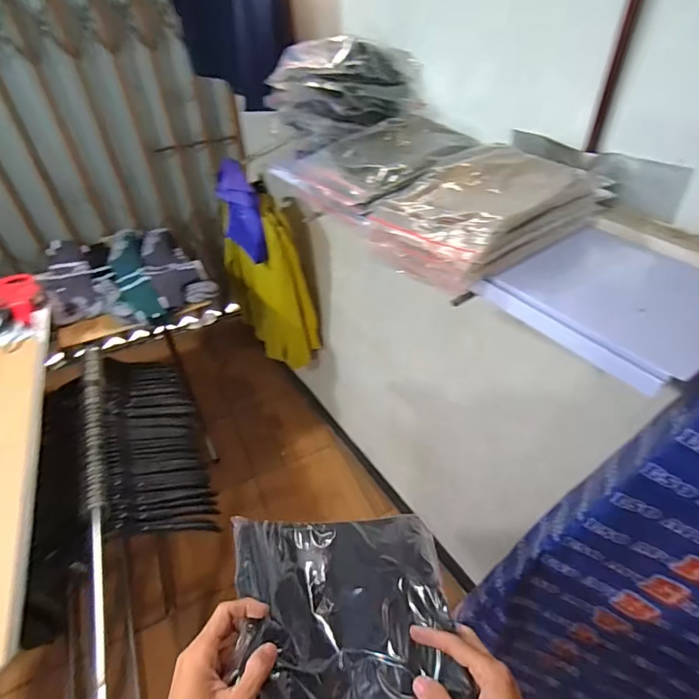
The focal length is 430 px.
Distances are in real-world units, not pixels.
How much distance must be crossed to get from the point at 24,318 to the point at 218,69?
956 mm

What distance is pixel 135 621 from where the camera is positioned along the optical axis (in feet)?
4.793

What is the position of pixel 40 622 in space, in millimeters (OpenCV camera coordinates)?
(-958, 848, 1349)

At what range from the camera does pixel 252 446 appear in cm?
201.0

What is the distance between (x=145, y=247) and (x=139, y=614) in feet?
4.090

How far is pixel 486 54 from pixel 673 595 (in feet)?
3.673

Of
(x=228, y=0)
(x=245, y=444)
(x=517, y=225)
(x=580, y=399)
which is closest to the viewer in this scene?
(x=517, y=225)

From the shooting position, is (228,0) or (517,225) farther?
(228,0)

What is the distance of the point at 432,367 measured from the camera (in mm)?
1416

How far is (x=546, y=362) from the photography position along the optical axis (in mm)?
1133

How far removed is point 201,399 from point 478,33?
1.794 m

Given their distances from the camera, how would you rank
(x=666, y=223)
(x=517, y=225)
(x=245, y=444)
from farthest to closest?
1. (x=245, y=444)
2. (x=666, y=223)
3. (x=517, y=225)

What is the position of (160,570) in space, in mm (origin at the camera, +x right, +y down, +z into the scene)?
(-666, 776, 1529)

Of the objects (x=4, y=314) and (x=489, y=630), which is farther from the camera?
(x=4, y=314)

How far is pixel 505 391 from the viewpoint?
1245mm

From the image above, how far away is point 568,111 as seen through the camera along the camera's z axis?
86.4 centimetres

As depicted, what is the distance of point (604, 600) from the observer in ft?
2.586

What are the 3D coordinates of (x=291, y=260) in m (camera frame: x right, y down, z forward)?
(-0.212, -0.323, 1.579)

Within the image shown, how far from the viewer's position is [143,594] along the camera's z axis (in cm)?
148.8

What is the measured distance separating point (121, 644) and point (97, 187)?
1.935 meters

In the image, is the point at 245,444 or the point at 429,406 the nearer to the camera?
the point at 429,406

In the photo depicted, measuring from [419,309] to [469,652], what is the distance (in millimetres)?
1123

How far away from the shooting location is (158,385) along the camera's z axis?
4.316 ft
